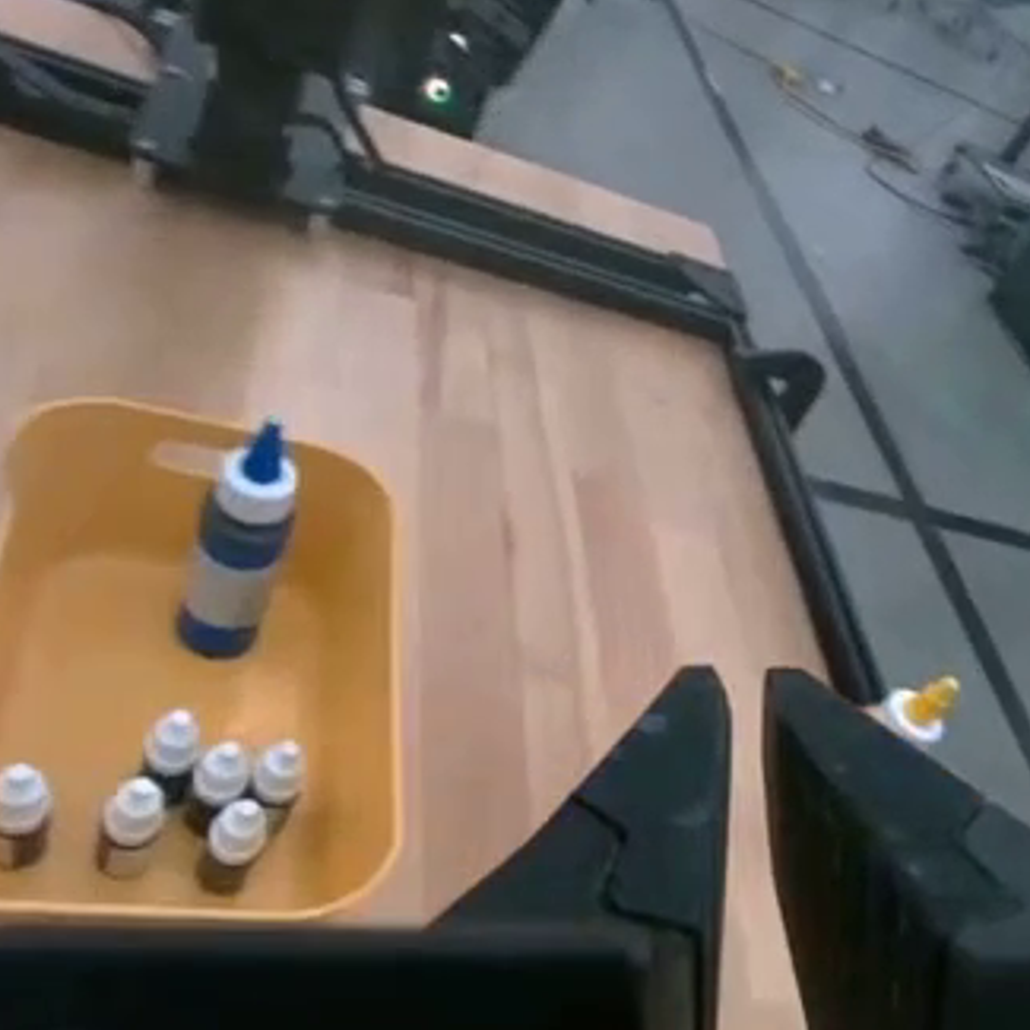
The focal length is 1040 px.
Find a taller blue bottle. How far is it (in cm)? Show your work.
Location: (248, 511)
Edge pixels: (201, 525), (282, 552)
Span in the image = sqrt((282 - 201)**2 + (552 - 525)**2) = 85 px
Physical span ~ 3.1 cm
Distance = focal length * physical span / span in the image = 1040 * 3.1 / 85 = 37.9 cm
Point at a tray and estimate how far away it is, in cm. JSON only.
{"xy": [71, 667], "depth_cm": 39.9}
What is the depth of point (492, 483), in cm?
58.7
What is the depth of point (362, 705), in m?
0.397
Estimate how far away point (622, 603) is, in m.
0.566
